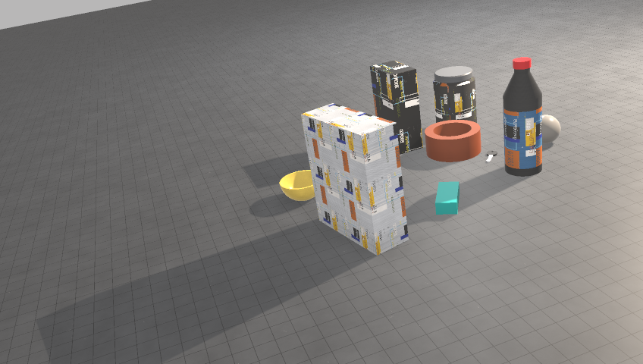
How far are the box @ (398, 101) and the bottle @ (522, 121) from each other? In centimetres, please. 26.7 cm
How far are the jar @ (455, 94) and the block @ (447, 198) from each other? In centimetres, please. 33.9 cm
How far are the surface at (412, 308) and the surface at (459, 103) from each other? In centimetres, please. 60.8 cm
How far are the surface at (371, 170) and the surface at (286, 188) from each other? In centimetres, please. 27.8 cm
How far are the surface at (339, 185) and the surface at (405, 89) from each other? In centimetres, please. 36.0 cm
